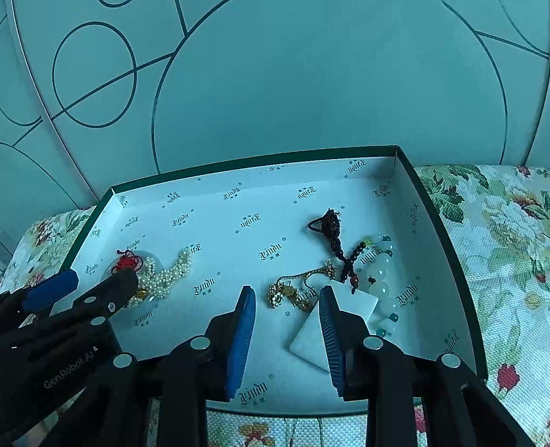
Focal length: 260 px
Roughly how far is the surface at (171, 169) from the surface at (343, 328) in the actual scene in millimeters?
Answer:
about 316 mm
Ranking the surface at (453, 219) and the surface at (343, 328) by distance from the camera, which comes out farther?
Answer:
the surface at (453, 219)
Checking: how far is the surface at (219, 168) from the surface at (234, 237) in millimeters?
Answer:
about 77 mm
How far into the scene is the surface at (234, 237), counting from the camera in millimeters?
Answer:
about 225 mm
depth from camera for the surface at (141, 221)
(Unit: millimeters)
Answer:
about 269 mm
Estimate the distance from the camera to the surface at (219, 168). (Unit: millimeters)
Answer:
about 256 mm
